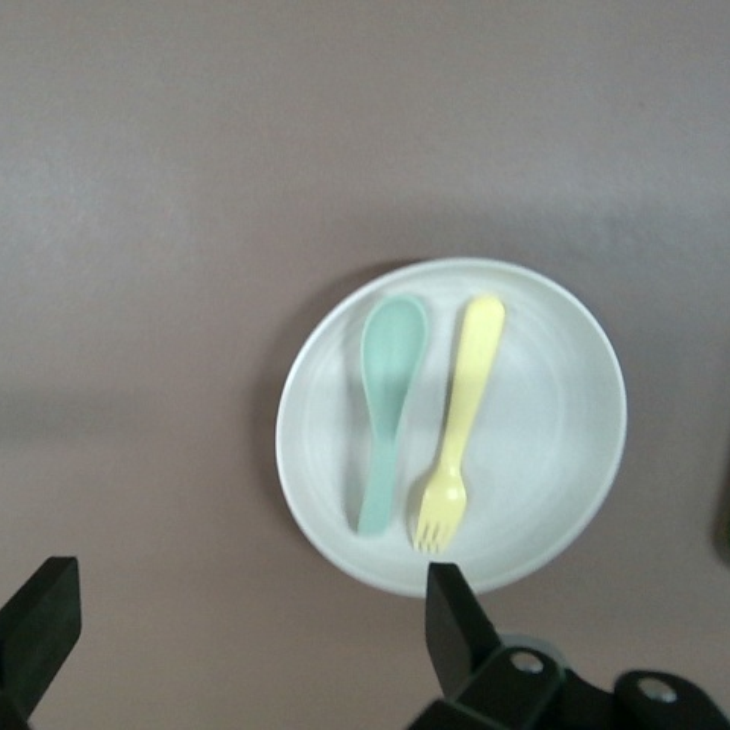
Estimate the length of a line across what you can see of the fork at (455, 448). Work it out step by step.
Actual size: about 16.1 cm
Endpoints: (432, 552), (490, 294)
Size in pixels = sqrt((490 - 432)^2 + (552 - 294)^2) = 264 px
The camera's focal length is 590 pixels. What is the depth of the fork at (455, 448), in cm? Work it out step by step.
Distance = focal length * actual size / size in pixels = 590 * 16.1 / 264 = 36.0 cm
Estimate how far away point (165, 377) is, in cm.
34.0
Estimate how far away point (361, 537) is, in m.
0.363
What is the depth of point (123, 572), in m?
0.368
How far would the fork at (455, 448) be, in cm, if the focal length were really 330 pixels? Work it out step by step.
Distance = focal length * actual size / size in pixels = 330 * 16.1 / 264 = 20.1 cm
